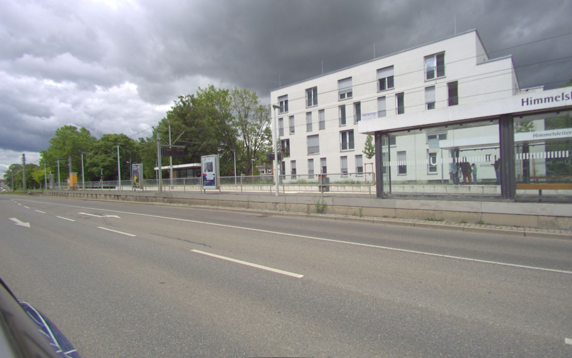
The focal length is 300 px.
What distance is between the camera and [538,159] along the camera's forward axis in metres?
7.49

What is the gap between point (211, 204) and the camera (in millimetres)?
16330

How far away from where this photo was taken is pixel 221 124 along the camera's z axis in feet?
178

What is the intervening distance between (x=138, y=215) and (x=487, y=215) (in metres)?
15.6

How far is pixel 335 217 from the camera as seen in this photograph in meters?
11.3

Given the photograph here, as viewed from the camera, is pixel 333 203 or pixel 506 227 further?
pixel 333 203

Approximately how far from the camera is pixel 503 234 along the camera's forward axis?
24.6 feet

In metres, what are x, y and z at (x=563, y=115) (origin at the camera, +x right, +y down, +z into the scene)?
(7.89, -1.71, 8.33)

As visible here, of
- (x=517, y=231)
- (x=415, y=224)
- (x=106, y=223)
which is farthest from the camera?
(x=106, y=223)

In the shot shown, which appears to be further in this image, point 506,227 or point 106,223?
point 106,223

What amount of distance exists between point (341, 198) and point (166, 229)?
22.8 ft

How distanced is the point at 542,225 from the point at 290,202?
8111 millimetres

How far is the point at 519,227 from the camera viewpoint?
7.65 m

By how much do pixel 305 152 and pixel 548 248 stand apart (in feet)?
110

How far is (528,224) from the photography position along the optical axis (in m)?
7.57

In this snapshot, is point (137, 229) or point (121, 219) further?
point (121, 219)

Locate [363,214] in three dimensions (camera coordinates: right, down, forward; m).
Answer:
(2.89, 1.24, 10.47)

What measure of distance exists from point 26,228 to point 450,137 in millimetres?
31506

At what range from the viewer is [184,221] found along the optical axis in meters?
12.8

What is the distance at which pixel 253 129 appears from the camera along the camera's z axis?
60.2m

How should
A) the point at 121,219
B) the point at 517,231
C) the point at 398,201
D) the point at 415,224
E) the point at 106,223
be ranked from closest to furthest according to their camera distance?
the point at 517,231 < the point at 415,224 < the point at 398,201 < the point at 106,223 < the point at 121,219

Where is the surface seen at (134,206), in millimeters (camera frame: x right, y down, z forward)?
(-10699, 2042, 21659)

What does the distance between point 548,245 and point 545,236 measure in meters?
0.49
